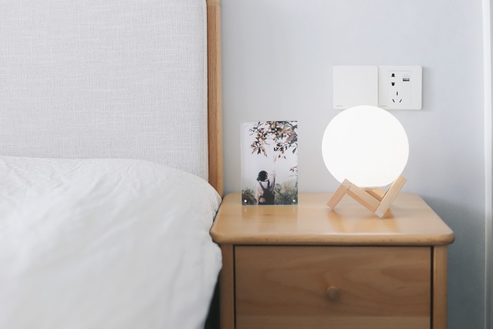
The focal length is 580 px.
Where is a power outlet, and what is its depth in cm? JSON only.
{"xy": [400, 87], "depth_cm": 114.1}
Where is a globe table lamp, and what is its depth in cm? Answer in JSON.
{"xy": [366, 156], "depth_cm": 94.9}
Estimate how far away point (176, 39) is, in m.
1.094
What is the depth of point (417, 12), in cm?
114.2
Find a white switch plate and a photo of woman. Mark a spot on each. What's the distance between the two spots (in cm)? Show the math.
White switch plate: pixel (355, 86), depth ≈ 114.4 cm
Photo of woman: pixel (269, 163), depth ≈ 101.8 cm
Offset in the image plane ≈ 23.3 cm
Depth offset = 114.4 - 101.8 = 12.6 cm
Straight-line distance = √(offset in the image plane² + depth offset²) = √(23.3² + 12.6²) = 26.5 cm
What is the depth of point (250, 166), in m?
1.018
